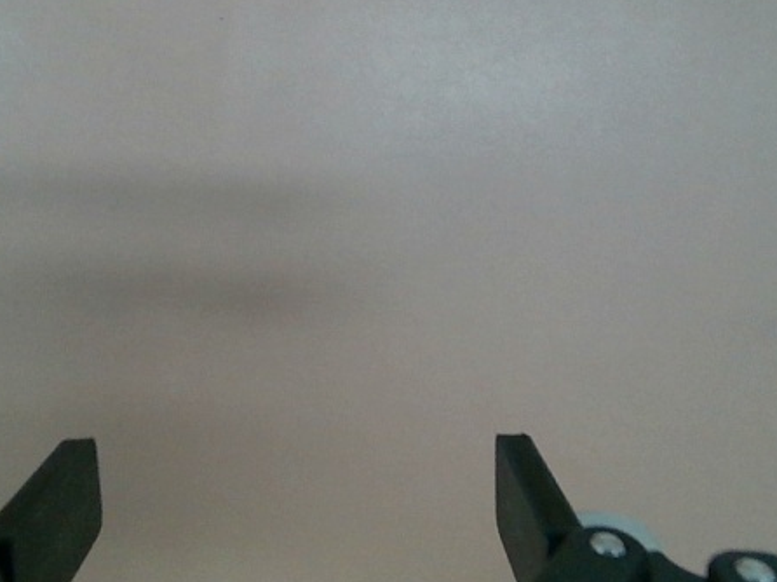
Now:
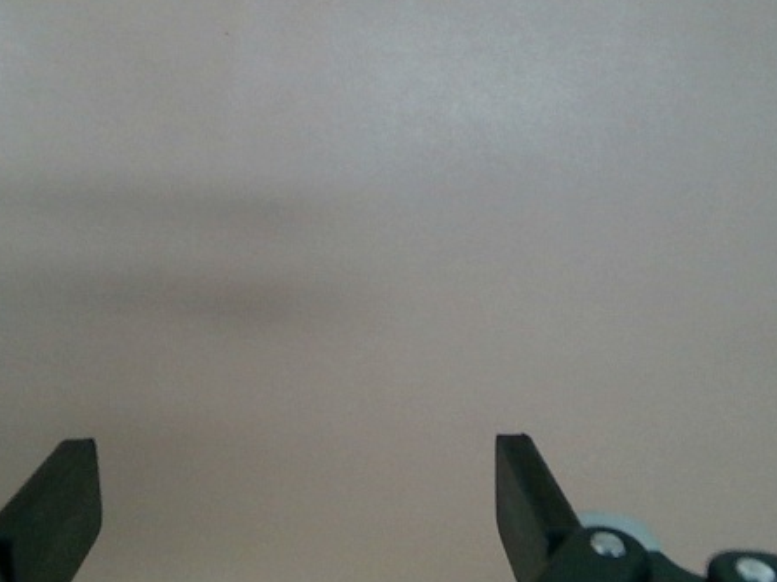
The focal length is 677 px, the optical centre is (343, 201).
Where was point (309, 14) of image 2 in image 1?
out of view
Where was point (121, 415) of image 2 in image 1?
[120, 405]
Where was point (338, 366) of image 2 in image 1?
[339, 354]
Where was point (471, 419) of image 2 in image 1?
[473, 406]
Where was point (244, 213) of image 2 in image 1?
[242, 200]
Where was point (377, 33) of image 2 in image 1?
[373, 16]
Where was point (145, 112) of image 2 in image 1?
[140, 99]
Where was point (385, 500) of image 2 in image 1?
[388, 489]
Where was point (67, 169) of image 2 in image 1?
[62, 158]
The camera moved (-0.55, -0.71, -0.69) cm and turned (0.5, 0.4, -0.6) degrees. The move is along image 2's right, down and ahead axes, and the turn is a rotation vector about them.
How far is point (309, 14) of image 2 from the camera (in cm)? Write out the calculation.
In image 1: out of view, so can't triangulate
Depth by eye ≈ 58.6 cm
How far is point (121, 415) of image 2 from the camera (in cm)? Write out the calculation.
In image 1: (120, 405)
Lens distortion: small
With the camera's turn undone = (120, 405) rotated by (-0.5, -0.4, 0.6) degrees = (112, 410)
Shift in x = 112 - 121 = -9 px, too small to triangulate
Depth by eye ≈ 63.1 cm
